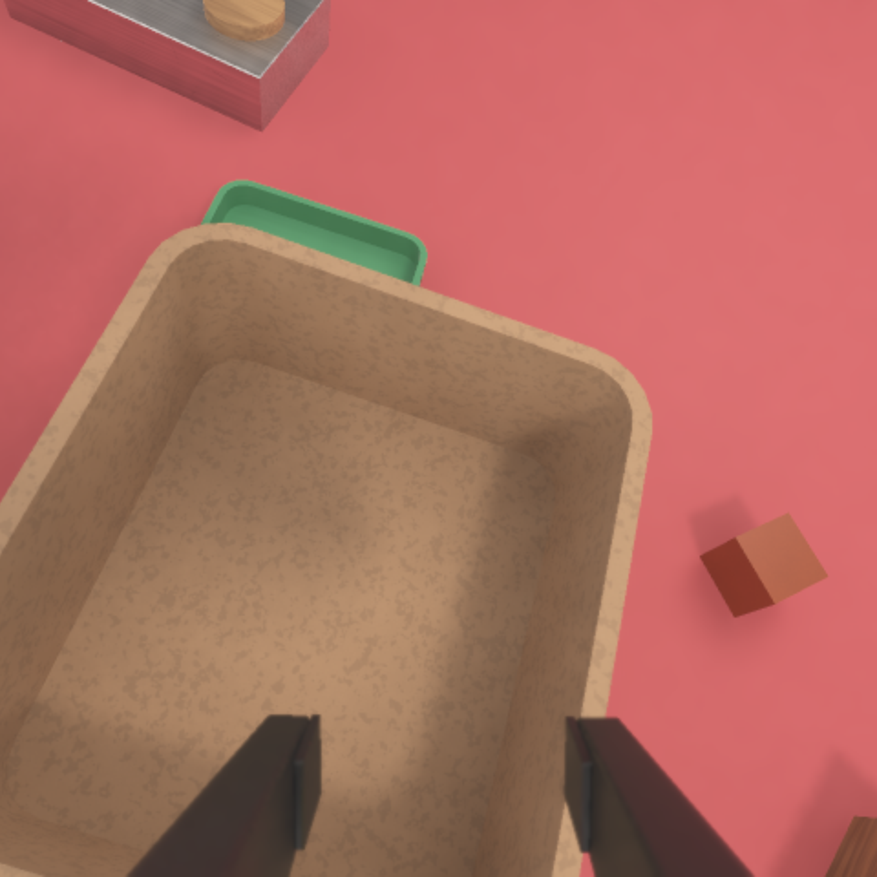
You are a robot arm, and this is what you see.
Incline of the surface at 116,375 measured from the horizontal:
89 deg
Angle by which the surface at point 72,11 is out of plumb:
0 deg
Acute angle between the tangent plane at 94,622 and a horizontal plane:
0 deg
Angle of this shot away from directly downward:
26 deg
